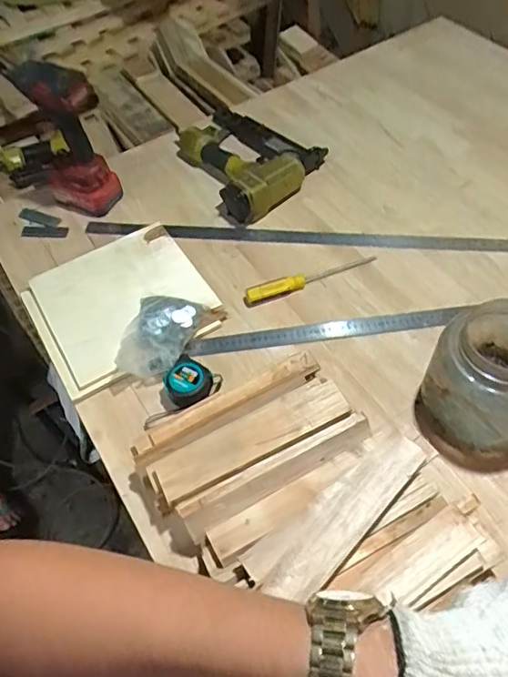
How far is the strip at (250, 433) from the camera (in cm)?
64.3
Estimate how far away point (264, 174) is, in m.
0.93
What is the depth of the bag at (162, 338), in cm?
77.0
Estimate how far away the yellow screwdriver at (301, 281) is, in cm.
82.5
